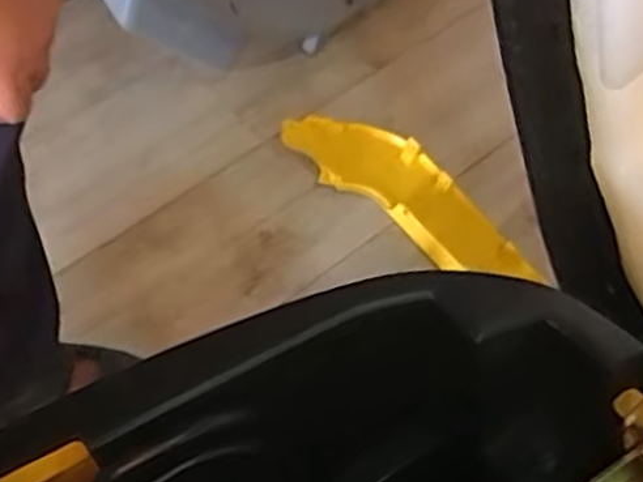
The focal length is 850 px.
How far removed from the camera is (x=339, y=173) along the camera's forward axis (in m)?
1.033

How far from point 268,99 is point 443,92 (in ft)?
0.750

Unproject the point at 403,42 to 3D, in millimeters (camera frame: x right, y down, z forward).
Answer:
(109, -260, 1168)

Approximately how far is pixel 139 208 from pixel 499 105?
0.483 m

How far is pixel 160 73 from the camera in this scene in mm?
1148

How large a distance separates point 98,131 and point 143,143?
0.065m

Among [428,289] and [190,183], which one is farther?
[190,183]

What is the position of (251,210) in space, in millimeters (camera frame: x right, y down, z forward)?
(-84, -33, 1036)

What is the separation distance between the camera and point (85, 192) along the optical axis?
44.71 inches

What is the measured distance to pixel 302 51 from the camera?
115.1 cm

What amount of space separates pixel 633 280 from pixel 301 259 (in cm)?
68.1

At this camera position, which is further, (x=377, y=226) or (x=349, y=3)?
(x=349, y=3)

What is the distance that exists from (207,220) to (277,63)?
0.833ft

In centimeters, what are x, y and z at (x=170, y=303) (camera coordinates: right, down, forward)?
(-16.6, 7.1, 93.7)

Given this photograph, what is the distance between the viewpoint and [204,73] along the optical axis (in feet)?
3.751

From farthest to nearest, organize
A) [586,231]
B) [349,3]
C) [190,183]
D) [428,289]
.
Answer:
[349,3]
[190,183]
[586,231]
[428,289]

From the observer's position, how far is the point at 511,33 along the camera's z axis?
0.283 meters

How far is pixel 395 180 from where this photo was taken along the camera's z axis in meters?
1.038

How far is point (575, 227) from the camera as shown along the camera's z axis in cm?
32.5

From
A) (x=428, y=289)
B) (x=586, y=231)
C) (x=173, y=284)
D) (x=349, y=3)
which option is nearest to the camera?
(x=428, y=289)

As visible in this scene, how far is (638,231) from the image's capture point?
314 millimetres

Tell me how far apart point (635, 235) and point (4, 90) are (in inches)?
14.28

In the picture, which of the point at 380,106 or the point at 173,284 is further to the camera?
the point at 380,106
